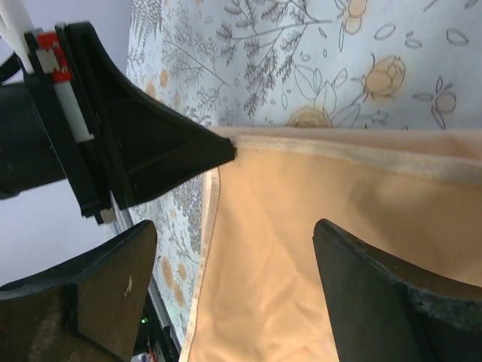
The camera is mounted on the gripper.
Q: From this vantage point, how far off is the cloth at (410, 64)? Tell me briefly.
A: Roughly 0.134 m from the viewpoint.
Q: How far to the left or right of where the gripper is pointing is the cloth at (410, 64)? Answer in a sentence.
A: I'd say 0.073 m right.
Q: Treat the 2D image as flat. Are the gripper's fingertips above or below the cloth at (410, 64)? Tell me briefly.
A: In the 2D image, the gripper's fingertips are below the cloth at (410, 64).
